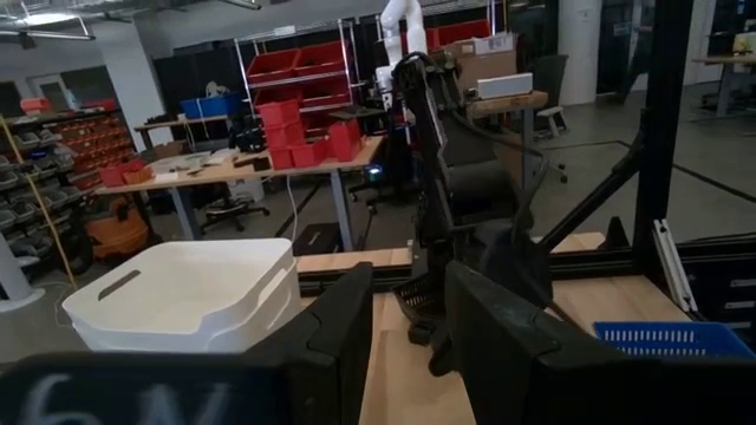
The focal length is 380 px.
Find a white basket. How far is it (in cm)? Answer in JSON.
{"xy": [197, 296], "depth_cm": 47.8}
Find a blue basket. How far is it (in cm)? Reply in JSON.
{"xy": [221, 105], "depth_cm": 400.8}
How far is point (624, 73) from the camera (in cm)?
550.1
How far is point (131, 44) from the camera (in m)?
4.71
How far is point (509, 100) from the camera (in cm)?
208.9
